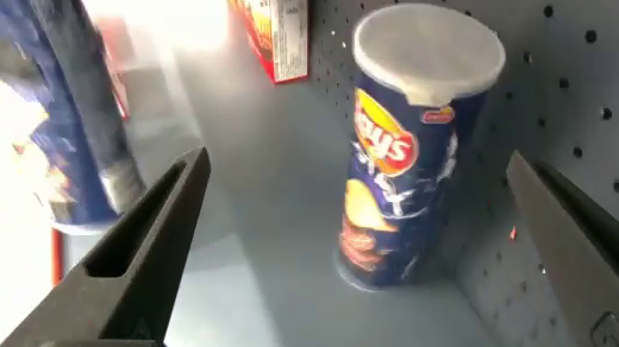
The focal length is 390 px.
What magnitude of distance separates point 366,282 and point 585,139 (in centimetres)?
18.1

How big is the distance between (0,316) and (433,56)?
1.124 feet

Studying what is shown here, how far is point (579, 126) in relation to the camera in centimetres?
17.6

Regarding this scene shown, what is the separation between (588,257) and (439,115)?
96 millimetres

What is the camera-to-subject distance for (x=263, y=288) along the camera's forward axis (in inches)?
12.26

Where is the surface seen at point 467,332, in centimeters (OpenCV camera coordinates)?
(12.0, 12.1, 28.8)

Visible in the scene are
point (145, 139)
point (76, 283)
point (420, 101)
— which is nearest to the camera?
point (76, 283)

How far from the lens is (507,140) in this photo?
8.65 inches

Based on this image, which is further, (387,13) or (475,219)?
(475,219)

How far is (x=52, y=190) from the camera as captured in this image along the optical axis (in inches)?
9.86

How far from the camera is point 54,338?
0.068 meters

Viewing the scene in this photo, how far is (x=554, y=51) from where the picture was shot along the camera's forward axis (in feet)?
0.579

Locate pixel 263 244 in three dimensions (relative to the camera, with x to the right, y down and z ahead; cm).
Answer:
(-3.9, 6.1, 33.7)

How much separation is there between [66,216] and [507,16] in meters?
0.293

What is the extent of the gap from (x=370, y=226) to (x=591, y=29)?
15.4 centimetres

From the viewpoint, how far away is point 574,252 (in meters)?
0.086

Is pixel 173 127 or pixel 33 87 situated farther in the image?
pixel 173 127

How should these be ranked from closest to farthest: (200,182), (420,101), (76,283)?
(76,283) → (200,182) → (420,101)

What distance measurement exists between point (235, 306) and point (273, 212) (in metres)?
0.090

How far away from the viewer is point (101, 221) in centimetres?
27.6

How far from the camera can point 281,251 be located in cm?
33.2

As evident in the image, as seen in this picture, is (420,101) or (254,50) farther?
(254,50)

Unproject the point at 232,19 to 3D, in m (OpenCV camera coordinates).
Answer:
(-0.112, -0.227, 0.578)
